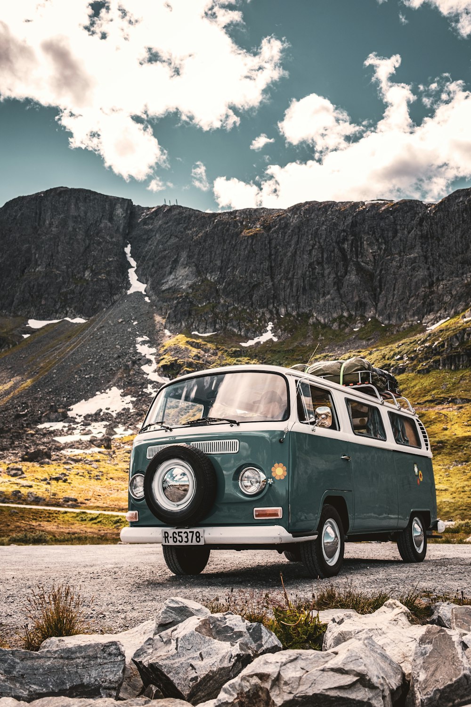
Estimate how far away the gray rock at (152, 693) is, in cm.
360.7
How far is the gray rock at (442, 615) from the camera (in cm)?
484.8
